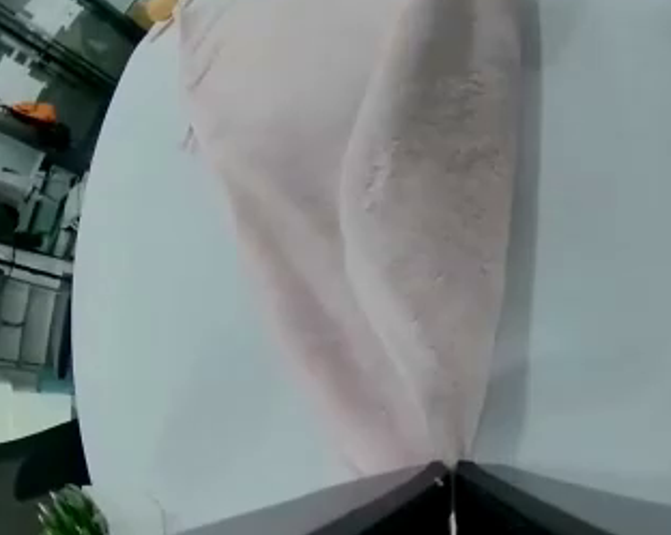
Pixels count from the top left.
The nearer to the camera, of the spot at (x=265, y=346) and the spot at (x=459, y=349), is the spot at (x=459, y=349).
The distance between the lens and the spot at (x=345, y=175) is 0.17 m.
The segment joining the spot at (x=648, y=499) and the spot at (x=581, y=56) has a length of 0.21 m.
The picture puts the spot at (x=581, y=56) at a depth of 0.12 m.
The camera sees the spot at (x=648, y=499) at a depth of 0.06 m.
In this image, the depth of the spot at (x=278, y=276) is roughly 0.17 m.
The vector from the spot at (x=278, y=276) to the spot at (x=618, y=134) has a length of 0.18 m.
